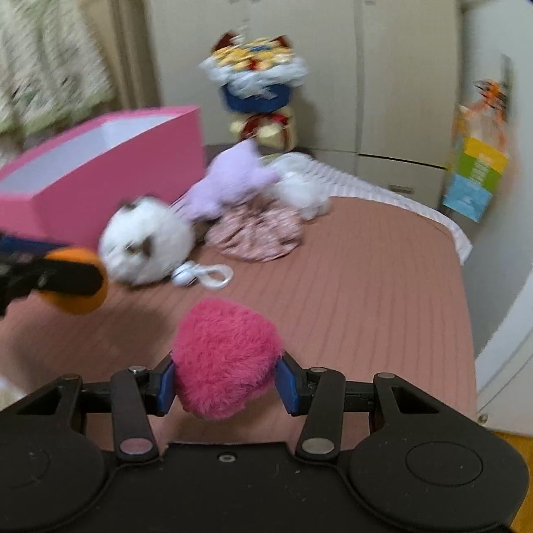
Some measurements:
Can you measure the fluffy pink pom-pom @ (227,349) to the purple plush @ (237,176)? -> 0.207 m
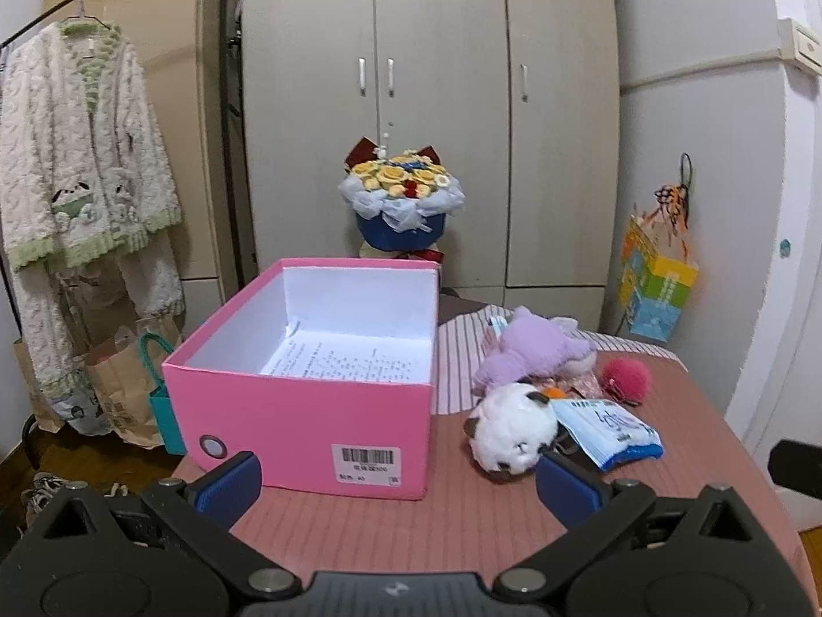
Can you measure the red pompom @ (624,377) to the white panda plush @ (512,425)? -> 0.200 m
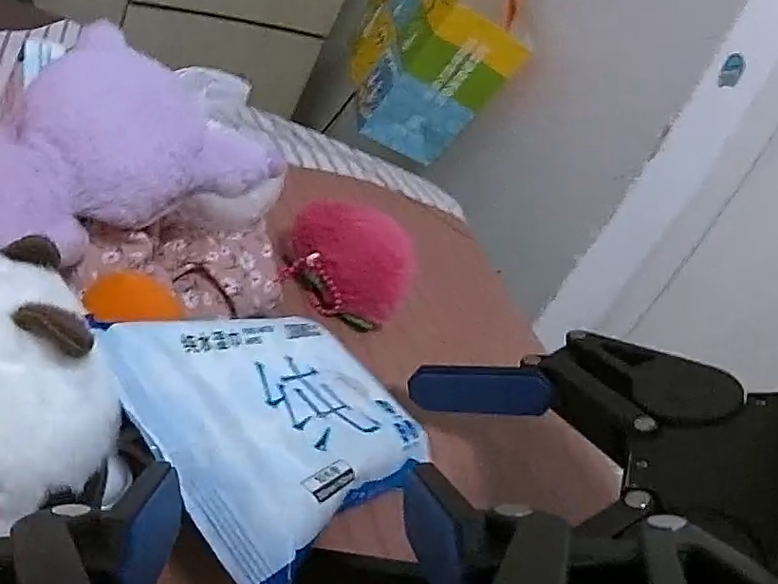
Can you measure the orange ball @ (122,294) to the pink pompom @ (354,255)? -> 0.128 m
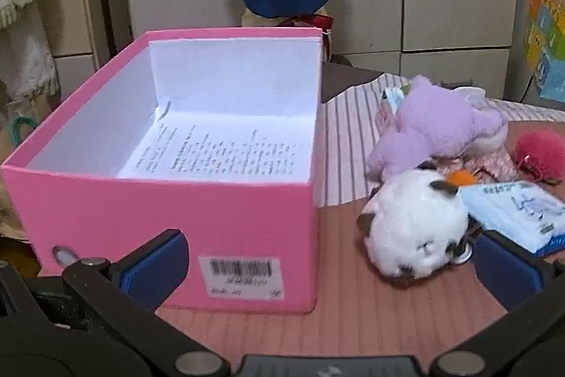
Can you measure the white panda plush @ (413,226) to the purple plush @ (436,123)? -> 0.126 m
